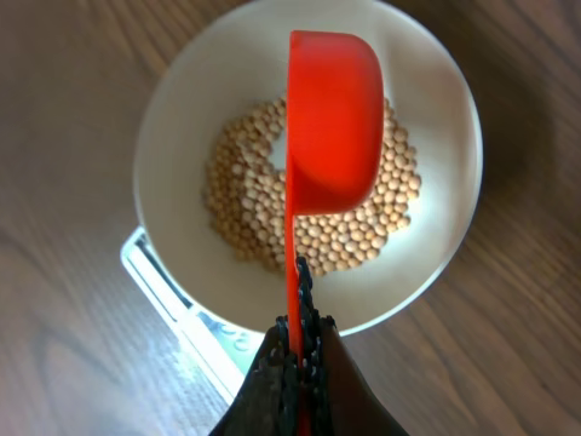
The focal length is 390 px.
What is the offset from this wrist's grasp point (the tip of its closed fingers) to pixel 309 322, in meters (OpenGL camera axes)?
(0.004, 0.012, 0.010)

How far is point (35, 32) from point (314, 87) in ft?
1.244

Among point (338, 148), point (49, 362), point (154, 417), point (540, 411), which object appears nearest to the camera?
point (338, 148)

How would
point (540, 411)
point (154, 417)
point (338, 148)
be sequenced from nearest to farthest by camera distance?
point (338, 148), point (540, 411), point (154, 417)

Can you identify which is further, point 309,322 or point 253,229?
point 253,229

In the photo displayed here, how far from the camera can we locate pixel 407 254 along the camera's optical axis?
20.8 centimetres

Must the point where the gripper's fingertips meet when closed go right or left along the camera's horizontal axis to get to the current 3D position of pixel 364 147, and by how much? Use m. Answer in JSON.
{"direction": "right", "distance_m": 0.022}

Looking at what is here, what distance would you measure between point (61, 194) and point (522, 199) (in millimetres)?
360

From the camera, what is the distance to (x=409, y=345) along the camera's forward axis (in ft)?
0.851

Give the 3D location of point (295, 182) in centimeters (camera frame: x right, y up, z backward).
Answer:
(0.2, 1.0, -11.4)

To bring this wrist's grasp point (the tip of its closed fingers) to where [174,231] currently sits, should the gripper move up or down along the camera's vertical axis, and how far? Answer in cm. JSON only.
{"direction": "up", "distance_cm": 2.7}

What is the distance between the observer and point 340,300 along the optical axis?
0.206 m

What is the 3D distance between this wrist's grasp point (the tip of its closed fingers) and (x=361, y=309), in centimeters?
9.7

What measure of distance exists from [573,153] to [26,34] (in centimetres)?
46.6

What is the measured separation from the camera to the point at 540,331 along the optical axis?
0.794ft

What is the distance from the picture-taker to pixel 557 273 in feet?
0.796

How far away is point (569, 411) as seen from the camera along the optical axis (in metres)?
0.234

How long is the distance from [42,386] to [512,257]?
0.375m

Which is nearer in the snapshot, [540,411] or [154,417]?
[540,411]

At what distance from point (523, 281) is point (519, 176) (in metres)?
0.068

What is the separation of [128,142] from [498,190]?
0.932ft

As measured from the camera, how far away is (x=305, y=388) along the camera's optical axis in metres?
0.071

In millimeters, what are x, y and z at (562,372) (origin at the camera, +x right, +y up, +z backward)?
(165, -94, -237)

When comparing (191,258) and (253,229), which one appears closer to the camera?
(191,258)

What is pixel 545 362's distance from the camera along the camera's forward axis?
240 mm

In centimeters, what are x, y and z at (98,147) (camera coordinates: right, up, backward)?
(-16.4, 6.1, -33.5)

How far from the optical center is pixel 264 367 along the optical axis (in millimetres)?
77
